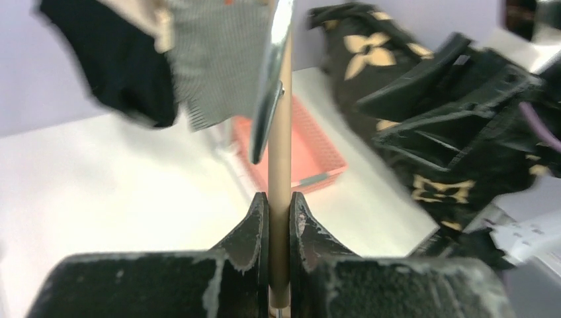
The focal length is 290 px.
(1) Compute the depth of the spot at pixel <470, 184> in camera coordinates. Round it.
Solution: around 26 in
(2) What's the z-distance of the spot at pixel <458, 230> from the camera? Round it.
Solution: around 28 in
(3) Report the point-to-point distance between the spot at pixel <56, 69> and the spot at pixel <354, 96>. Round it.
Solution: around 28 in
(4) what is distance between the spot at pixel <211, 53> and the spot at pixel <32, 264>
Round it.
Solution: around 18 in
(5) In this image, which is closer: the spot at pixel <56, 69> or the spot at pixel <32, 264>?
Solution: the spot at pixel <32, 264>
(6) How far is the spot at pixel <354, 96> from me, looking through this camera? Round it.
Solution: around 32 in
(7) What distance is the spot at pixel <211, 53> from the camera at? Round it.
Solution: around 17 in
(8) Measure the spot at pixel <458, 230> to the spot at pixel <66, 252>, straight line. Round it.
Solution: around 33 in
